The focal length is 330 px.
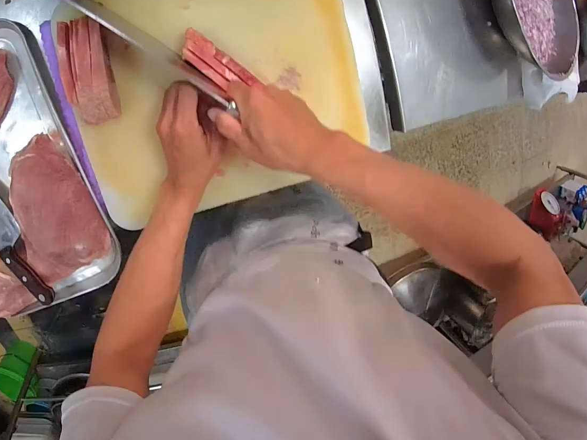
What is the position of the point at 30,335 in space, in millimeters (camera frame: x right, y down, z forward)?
(-1424, 700, 1282)

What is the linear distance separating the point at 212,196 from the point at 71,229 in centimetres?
21.5

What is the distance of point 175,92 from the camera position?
0.318m

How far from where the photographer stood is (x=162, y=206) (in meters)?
0.367

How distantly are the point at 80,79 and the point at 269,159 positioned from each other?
241 mm

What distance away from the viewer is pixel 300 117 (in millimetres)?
309

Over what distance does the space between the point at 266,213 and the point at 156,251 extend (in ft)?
0.772

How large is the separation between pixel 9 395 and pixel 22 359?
31.0cm

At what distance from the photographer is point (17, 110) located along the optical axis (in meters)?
0.323

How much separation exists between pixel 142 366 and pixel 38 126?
0.361m

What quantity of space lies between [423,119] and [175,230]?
16.60 inches

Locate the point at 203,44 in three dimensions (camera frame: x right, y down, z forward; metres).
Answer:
(-0.101, -0.204, 0.327)

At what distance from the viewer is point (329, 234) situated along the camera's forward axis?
52.2 cm

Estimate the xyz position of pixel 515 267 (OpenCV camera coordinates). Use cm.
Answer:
(19.3, 4.5, 23.0)

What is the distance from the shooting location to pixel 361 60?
1.491 feet

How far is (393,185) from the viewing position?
0.282 metres

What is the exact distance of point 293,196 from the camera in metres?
0.598

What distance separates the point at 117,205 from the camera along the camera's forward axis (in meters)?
0.398
